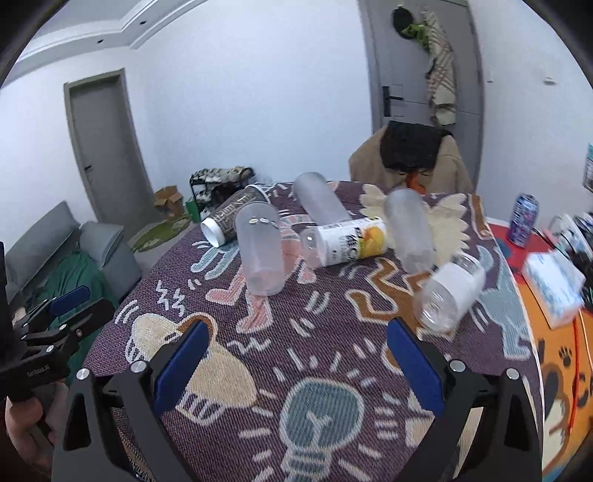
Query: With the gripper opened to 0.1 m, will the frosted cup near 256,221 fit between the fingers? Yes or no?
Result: Yes
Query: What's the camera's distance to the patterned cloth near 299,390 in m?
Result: 0.207 m
